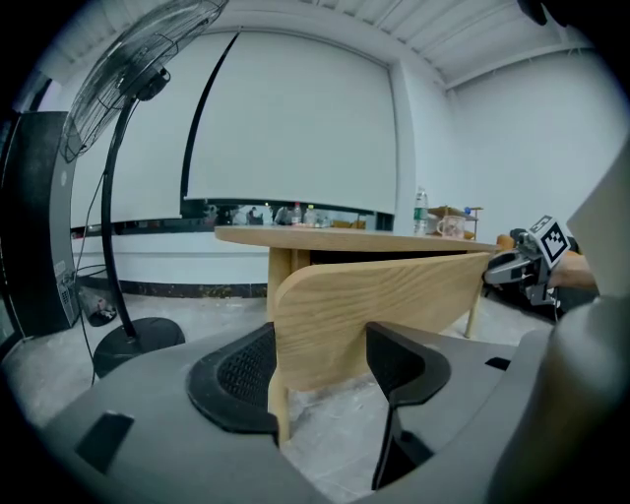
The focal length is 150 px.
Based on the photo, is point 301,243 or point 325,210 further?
point 325,210

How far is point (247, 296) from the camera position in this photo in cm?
84.7

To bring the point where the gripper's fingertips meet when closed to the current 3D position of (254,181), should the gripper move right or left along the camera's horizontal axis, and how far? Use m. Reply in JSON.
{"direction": "left", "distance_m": 0.429}

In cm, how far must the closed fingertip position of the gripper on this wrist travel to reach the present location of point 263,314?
71.4

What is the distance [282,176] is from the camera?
946 millimetres

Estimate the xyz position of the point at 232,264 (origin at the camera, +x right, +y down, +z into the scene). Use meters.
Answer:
(-0.490, 0.075, 0.790)

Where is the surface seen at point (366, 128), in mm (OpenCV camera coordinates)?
(430, -1084, 1056)

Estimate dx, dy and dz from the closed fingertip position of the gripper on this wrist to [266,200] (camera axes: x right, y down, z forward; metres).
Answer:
(-0.357, -0.400, 0.841)

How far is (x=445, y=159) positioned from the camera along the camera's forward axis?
1.166 meters

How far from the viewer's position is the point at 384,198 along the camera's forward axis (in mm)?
1233

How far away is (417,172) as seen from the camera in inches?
41.80

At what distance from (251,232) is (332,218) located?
3.679 ft

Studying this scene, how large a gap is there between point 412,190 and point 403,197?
0.116 meters

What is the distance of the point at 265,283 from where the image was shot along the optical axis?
0.867m

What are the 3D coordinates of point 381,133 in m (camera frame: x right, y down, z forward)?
(0.592, -1.099, 1.108)

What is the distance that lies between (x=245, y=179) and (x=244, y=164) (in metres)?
0.104

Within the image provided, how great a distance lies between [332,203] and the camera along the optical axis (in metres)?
1.092

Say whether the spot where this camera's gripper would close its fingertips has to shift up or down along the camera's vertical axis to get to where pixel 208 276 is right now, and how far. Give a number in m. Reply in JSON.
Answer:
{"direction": "down", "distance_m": 0.092}

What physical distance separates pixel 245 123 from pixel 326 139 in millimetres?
601

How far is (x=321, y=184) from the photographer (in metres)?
1.040

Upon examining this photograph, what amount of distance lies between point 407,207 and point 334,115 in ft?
3.276

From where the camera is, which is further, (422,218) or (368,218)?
(368,218)

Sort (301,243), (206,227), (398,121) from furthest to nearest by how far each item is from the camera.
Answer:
(398,121), (206,227), (301,243)

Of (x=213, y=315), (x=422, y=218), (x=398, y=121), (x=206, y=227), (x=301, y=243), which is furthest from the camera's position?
(x=398, y=121)

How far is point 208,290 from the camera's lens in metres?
0.763

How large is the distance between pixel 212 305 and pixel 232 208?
0.640 m

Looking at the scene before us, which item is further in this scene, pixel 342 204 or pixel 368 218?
pixel 368 218
